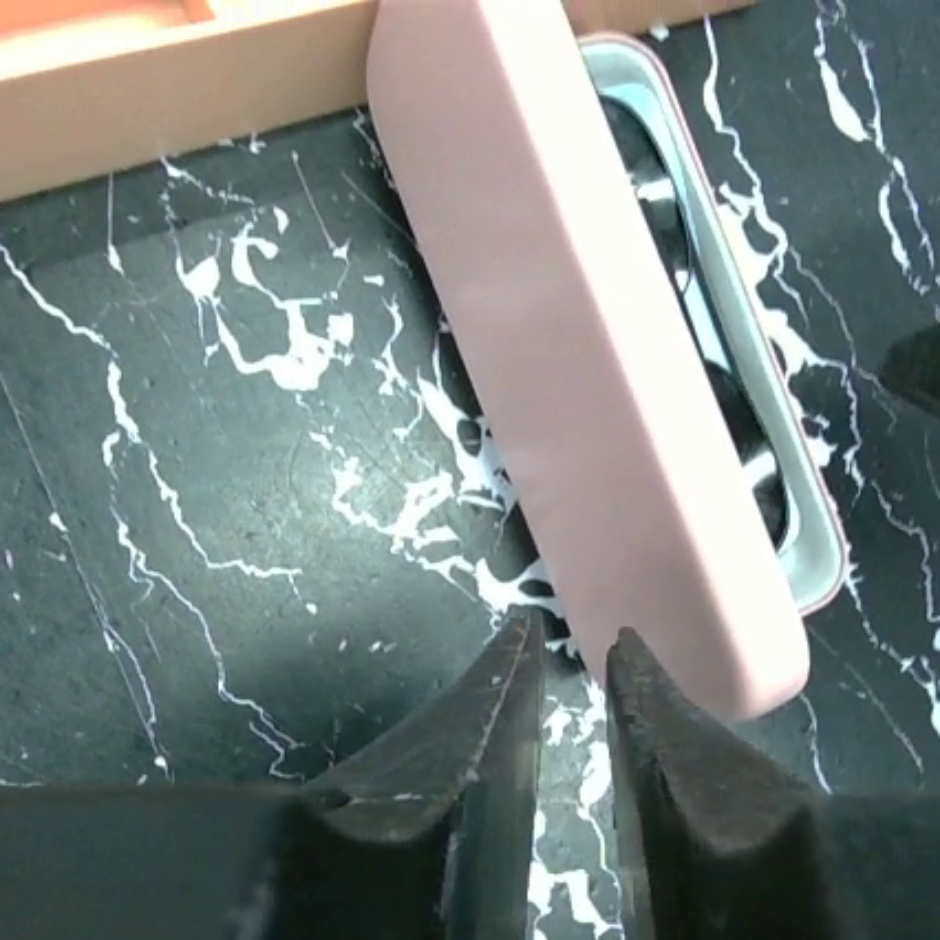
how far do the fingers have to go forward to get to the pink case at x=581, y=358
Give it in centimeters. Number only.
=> 4.4
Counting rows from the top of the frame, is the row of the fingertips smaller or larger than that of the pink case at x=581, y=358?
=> larger
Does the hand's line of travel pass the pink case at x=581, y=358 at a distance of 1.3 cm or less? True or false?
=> false
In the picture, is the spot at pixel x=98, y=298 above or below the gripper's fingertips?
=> above
